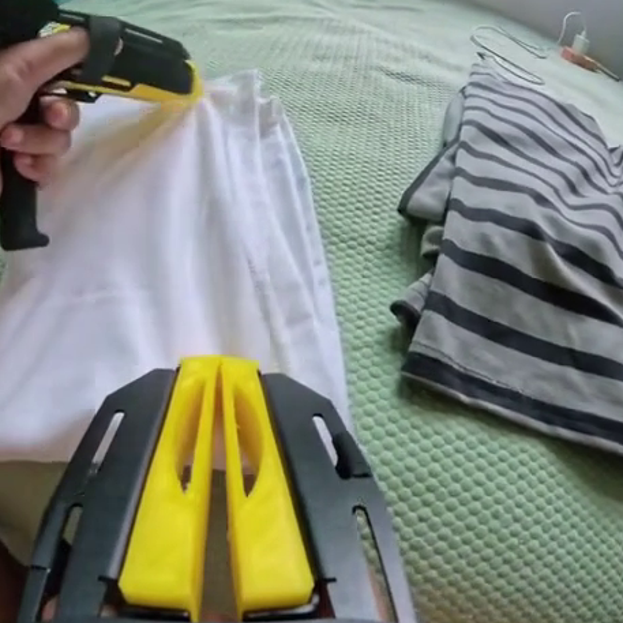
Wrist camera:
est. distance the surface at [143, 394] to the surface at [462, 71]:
0.521 meters
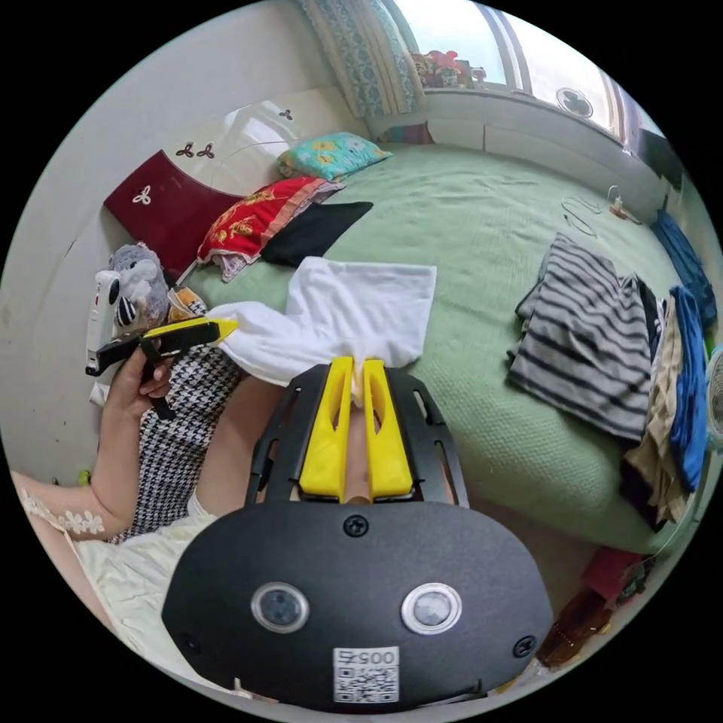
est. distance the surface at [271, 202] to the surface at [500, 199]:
0.699 meters
